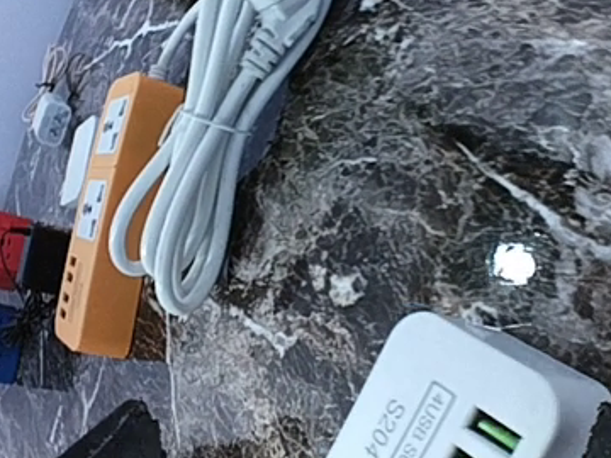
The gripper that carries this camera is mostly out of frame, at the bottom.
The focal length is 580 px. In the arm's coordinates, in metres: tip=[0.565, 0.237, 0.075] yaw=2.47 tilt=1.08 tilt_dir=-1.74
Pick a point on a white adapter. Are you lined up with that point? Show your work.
White adapter: at (460, 448)
Spot straight below the gripper: (454, 432)
Offset right in the image ~ 0.002 m
Offset up in the image ~ -0.004 m
Image right, in the arm's axes = (cos(yaw), sin(yaw)) = (cos(2.47), sin(2.47)) = (-0.783, 0.622)
Image up, in the arm's axes = (-sin(yaw), cos(yaw)) = (-0.622, -0.783)
Move = offset right * image right + offset up * image up = 0.002 * (-0.783, 0.622) + (-0.004) * (-0.622, -0.783) = (0.001, 0.004) m
Target = tip + move = (0.565, 0.237) + (0.001, 0.004) = (0.566, 0.241) m
Distance to move = sqrt(0.001**2 + 0.004**2) = 0.004 m
Lined up (within 0.02 m)? 0.004 < 0.02, so yes
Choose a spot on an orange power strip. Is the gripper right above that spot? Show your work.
Orange power strip: at (97, 304)
Spot straight below the gripper: (454, 432)
Offset right in the image ~ -0.226 m
Offset up in the image ~ 0.049 m
Image right, in the arm's axes = (cos(yaw), sin(yaw)) = (cos(2.47), sin(2.47)) = (-0.783, 0.622)
Image up, in the arm's axes = (-sin(yaw), cos(yaw)) = (-0.622, -0.783)
Move = offset right * image right + offset up * image up = -0.226 * (-0.783, 0.622) + 0.049 * (-0.622, -0.783) = (0.146, -0.179) m
Target = tip + move = (0.565, 0.237) + (0.146, -0.179) = (0.711, 0.058) m
Distance to move = sqrt(0.146**2 + (-0.179)**2) = 0.231 m
Lined up (within 0.02 m)? 0.231 >= 0.02, so no
